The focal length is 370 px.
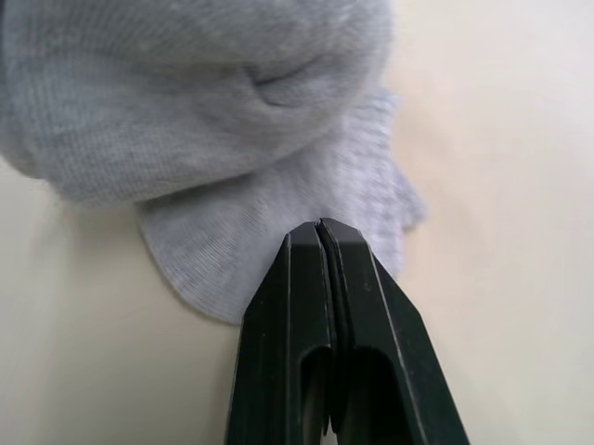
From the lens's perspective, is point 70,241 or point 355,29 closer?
point 355,29

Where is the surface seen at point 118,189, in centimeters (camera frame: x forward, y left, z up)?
(6.7, 3.3, 0.5)

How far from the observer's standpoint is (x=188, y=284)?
0.284ft

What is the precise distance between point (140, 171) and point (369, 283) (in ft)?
0.150

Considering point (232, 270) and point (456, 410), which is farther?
point (232, 270)

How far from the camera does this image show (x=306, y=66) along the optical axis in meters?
0.064

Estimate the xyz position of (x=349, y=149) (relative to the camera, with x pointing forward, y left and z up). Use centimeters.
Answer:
(10.9, -1.5, 2.1)

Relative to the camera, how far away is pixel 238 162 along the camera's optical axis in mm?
82

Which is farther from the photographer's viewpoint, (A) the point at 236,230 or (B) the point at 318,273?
(A) the point at 236,230

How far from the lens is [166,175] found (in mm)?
69

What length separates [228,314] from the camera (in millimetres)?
85

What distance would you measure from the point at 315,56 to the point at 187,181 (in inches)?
1.40

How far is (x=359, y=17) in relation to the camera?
0.204ft

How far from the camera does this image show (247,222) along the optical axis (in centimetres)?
9.3

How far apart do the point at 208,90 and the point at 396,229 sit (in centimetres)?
6.6

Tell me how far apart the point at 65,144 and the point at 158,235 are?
0.036 metres

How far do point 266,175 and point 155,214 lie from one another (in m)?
0.031

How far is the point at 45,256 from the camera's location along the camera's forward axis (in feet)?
0.314

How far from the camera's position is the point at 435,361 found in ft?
0.185

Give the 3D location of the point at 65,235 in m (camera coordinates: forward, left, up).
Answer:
(0.098, 0.063, -0.004)

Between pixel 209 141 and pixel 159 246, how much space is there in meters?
0.033
